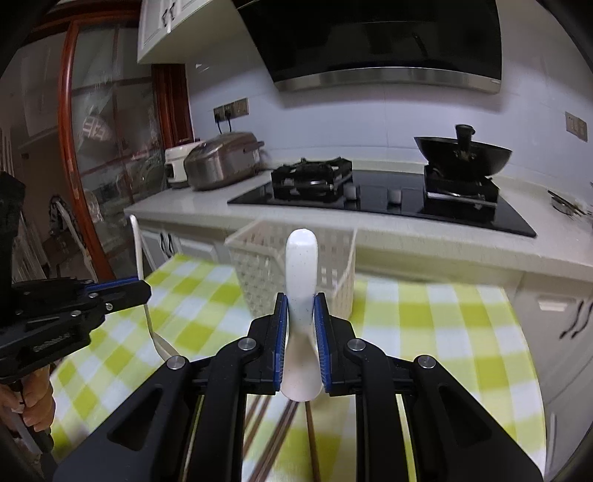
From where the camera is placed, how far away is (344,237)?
0.931 ft

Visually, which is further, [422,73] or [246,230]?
[422,73]

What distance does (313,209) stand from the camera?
1.644 ft

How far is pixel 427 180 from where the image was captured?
0.49 meters

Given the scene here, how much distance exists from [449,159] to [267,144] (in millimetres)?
875

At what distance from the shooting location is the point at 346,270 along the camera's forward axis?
26.7cm

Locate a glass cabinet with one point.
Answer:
[103, 166]

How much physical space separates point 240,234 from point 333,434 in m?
0.27

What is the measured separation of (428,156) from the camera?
50.4 cm

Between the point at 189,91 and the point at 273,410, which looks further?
the point at 189,91

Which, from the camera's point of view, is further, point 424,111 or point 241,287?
point 424,111

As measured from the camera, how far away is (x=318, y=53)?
2.013ft

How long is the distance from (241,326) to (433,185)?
53.5cm

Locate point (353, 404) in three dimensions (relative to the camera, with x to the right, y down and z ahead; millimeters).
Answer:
(64, 183, 211)

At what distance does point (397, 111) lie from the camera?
0.73 meters

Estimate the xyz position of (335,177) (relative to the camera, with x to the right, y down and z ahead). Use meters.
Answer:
(0.107, -0.194, 0.633)

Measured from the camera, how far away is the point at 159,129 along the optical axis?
3.778 ft

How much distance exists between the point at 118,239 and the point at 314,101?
4.333 feet
